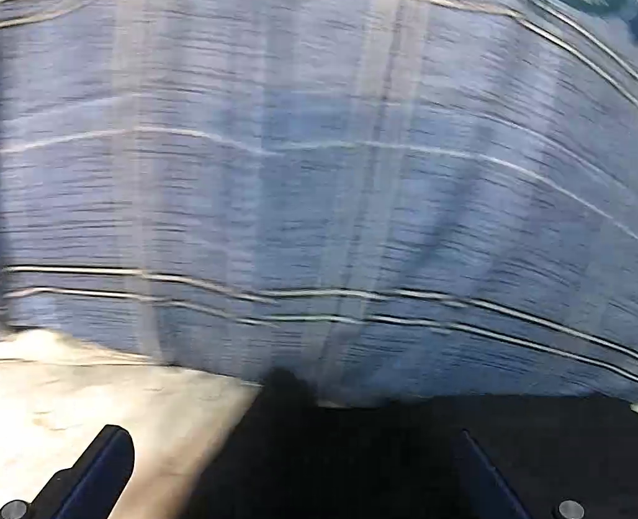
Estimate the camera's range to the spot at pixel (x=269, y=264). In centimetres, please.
20.0cm
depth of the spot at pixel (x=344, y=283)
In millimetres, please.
203mm
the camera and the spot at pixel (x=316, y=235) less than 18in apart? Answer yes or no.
yes
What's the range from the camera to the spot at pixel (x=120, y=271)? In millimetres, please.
200mm
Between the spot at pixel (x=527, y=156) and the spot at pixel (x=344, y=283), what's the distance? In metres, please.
0.120m
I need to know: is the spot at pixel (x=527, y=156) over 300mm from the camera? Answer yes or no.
no
